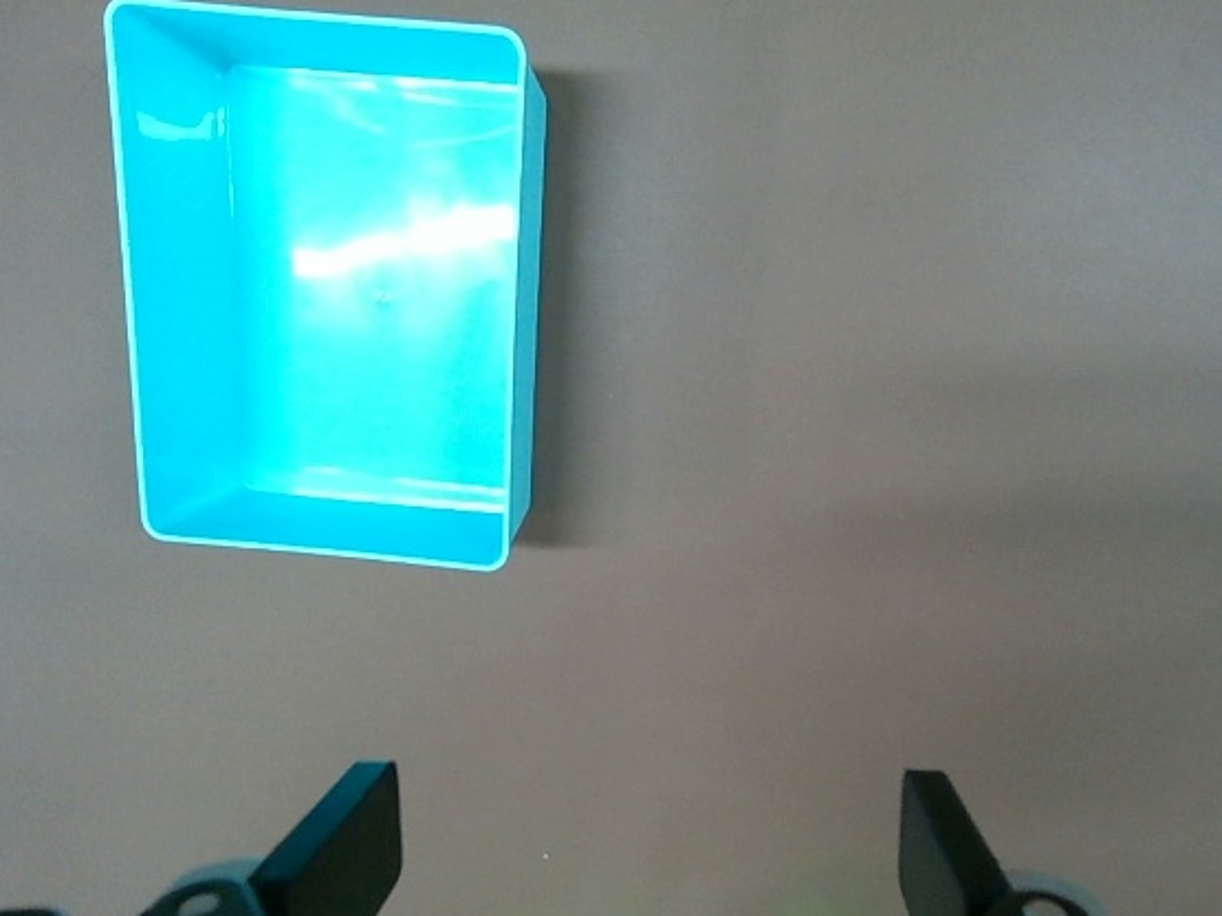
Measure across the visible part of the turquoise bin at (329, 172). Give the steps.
Real size ≈ 32.4 cm
Edges: (306, 551), (327, 14)
Size in the image = √((327 − 306)² + (551 − 14)²) = 537 px
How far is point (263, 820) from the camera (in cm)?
71.6
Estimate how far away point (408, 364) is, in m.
0.620
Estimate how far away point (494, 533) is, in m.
0.603
